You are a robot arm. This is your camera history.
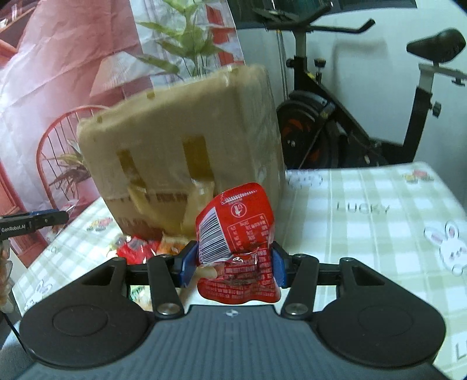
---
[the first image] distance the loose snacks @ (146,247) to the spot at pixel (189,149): 19.6cm
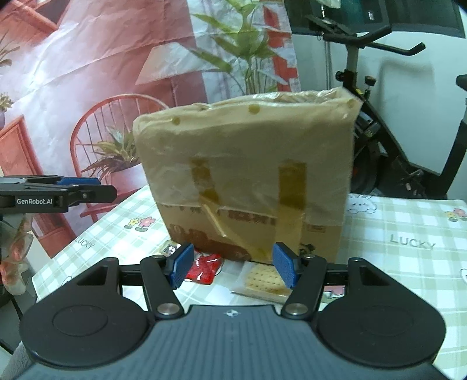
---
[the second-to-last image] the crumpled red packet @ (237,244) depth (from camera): 11.7cm
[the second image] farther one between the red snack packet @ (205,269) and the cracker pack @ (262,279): the red snack packet
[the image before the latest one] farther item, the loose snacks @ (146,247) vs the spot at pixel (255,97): the loose snacks @ (146,247)
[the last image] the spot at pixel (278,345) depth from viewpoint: 4.2cm
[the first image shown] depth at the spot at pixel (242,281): 11.4cm
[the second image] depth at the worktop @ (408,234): 28.2cm
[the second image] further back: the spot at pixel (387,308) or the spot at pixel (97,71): the spot at pixel (97,71)
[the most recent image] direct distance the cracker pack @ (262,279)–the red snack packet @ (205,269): 9.2cm
